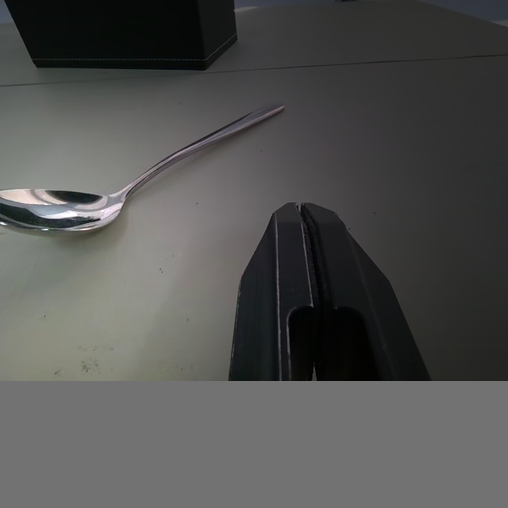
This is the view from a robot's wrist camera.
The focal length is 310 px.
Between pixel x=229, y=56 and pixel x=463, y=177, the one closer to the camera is pixel x=463, y=177.
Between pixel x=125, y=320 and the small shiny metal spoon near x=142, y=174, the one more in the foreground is pixel x=125, y=320.
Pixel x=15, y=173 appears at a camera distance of 16 centimetres.
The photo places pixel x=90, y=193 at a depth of 13 centimetres.
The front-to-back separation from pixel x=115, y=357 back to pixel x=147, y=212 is 5 centimetres.
